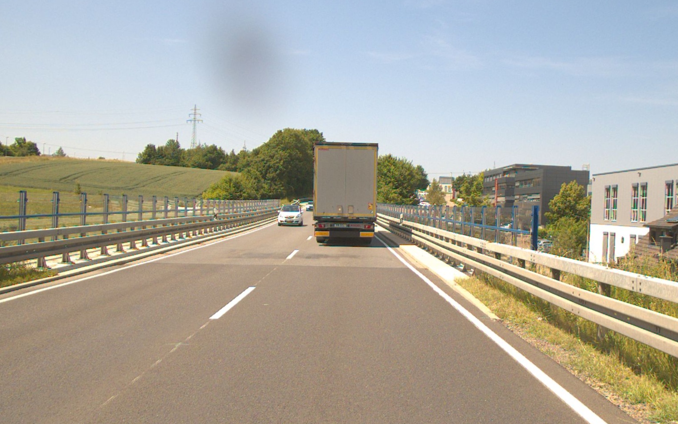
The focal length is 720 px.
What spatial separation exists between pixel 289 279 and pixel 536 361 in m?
8.89

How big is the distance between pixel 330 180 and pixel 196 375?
70.9 ft

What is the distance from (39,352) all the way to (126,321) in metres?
2.17

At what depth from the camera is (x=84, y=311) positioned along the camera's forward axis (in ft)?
35.6

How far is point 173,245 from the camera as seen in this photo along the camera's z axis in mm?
25935

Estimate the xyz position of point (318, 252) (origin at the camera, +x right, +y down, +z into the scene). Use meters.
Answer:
(-0.70, 1.34, 24.93)

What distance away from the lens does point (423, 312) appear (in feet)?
35.7

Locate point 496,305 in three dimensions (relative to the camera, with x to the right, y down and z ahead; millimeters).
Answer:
(2570, 1451, 11662)

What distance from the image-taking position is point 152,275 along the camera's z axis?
16380 mm

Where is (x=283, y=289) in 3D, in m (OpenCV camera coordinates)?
(-1.05, 1.41, 13.75)

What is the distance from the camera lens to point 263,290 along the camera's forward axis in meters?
13.7

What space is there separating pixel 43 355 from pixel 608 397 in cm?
559

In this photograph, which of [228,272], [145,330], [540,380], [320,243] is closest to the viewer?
[540,380]

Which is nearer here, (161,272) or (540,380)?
(540,380)

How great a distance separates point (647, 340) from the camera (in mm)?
6355

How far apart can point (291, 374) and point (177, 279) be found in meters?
9.27

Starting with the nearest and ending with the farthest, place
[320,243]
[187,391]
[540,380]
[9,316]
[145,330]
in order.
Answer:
[187,391]
[540,380]
[145,330]
[9,316]
[320,243]

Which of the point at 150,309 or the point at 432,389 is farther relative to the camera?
the point at 150,309

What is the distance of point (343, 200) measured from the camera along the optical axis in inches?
1108

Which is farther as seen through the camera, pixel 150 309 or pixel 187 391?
pixel 150 309

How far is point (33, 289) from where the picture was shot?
13.4 meters

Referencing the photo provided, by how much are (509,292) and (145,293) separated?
21.1 ft

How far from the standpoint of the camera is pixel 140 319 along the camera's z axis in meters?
10.1
